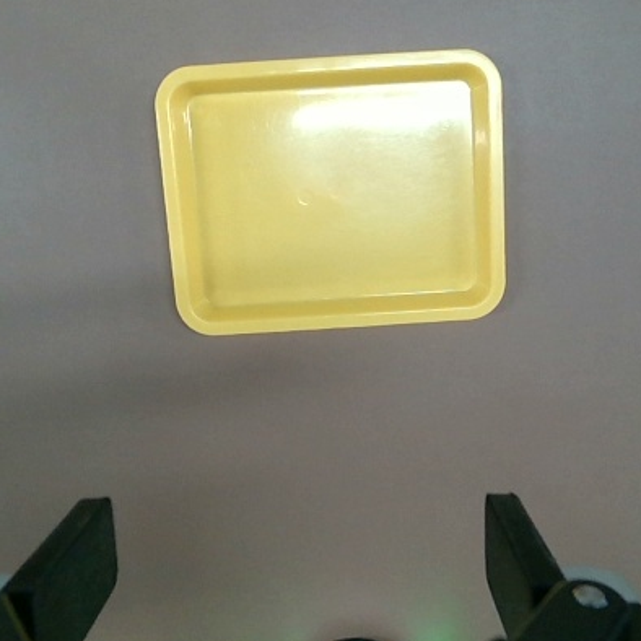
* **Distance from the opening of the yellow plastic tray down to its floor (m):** 0.023
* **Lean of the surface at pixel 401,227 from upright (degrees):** 90
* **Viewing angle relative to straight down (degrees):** 14
